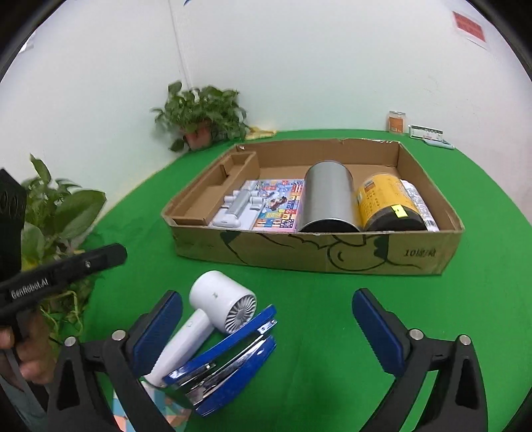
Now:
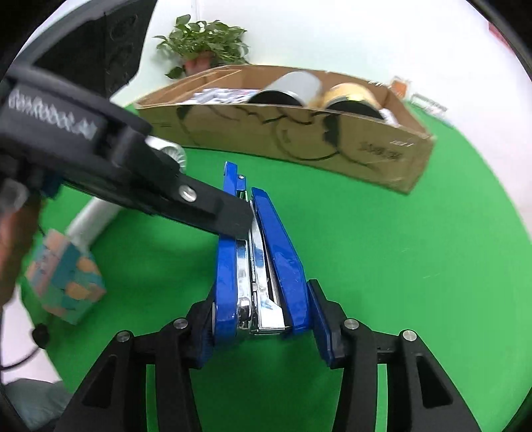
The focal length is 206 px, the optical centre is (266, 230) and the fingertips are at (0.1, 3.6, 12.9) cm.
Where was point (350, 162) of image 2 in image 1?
[395, 266]
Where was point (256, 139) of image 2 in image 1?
[310, 260]
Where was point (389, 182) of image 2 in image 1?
[426, 272]
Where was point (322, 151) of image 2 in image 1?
[372, 262]
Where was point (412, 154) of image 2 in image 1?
[445, 247]
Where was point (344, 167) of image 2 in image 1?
[390, 270]
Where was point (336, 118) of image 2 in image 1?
[387, 237]
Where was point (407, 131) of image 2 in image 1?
[444, 232]
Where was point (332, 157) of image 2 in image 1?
[379, 266]
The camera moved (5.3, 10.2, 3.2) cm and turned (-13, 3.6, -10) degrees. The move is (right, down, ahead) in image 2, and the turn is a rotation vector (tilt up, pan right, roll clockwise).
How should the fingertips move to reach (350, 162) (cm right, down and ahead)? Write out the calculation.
In image 1: (395, 266)
Lens distortion: too large to triangulate
Depth by eye ≈ 21.9 cm
Right of the camera ≈ 9.9 cm
Down from the camera ≈ -8.0 cm
Offset = (right, down, depth) − fingertips = (9.9, -8.0, 21.9) − (0.1, 3.6, 12.9) = (9.8, -11.6, 9.0) cm
Would the fingertips close on that exact spot? no
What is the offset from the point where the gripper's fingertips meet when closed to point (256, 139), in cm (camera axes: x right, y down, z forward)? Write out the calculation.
In image 1: (310, 260)
Lens distortion: too large to triangulate
Depth by eye ≈ 24.0 cm
Right of the camera ≈ -1.2 cm
Down from the camera ≈ -11.5 cm
Offset = (right, down, depth) − fingertips = (-1.2, -11.5, 24.0) − (0.1, 3.6, 12.9) = (-1.3, -15.1, 11.1) cm
Would the fingertips close on that exact spot? no
